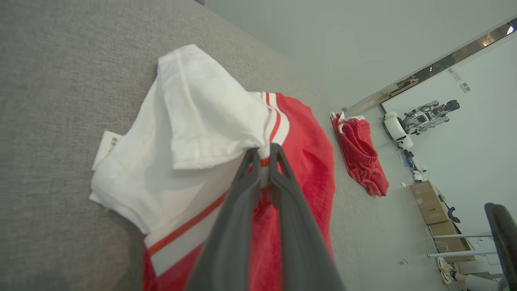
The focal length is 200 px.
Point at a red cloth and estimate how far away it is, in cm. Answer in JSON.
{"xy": [358, 150], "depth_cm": 35.6}
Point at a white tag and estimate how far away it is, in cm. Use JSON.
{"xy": [110, 140], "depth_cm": 11.8}
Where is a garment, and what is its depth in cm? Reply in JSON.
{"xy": [166, 150], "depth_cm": 12.8}
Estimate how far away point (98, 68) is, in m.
0.13
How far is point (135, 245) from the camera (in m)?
0.11
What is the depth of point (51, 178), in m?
0.09
